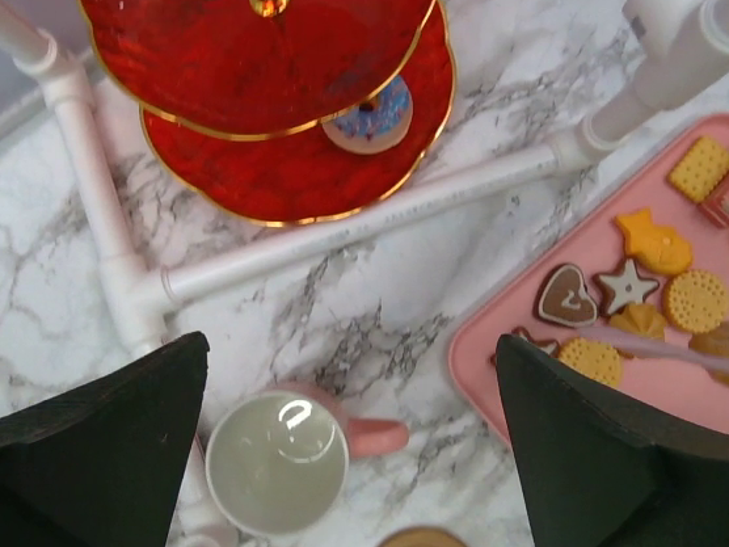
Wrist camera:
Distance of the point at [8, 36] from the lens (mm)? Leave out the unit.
343

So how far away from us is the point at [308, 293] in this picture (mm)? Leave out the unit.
401

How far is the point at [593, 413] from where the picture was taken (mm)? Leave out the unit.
86

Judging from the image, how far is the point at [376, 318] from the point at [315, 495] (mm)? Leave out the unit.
136

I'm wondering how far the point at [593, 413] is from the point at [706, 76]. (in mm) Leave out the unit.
241

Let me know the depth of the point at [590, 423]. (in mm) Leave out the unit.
83

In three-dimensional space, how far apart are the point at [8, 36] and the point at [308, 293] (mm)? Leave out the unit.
265

